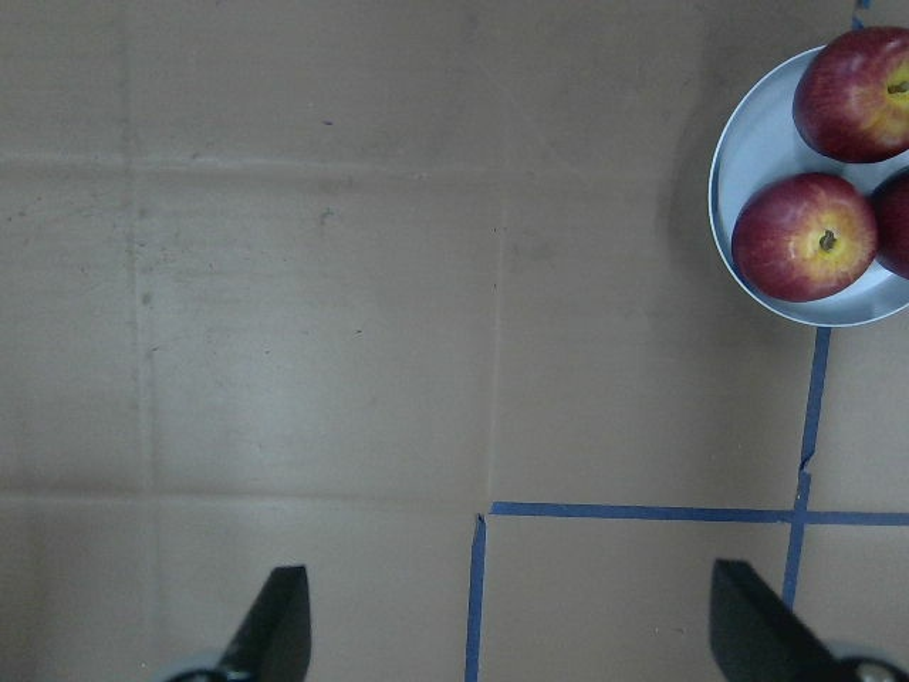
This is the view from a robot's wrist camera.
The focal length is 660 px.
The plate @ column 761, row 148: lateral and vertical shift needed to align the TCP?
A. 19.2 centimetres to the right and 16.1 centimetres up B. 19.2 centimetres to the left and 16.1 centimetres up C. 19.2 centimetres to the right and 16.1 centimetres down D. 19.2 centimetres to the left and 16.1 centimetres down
A

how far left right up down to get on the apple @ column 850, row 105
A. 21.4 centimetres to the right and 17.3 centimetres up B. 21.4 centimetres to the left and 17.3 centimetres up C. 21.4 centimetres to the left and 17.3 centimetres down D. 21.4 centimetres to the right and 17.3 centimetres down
A

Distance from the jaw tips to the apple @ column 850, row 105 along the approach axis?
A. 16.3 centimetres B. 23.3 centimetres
B

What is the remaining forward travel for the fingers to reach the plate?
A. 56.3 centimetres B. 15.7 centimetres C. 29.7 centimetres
C

